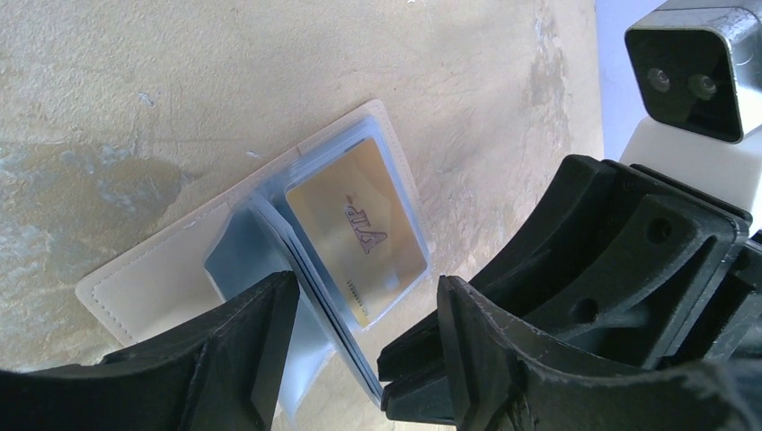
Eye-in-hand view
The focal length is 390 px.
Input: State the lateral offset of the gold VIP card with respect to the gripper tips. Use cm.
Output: left 1.2
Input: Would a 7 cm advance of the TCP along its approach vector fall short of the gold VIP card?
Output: no
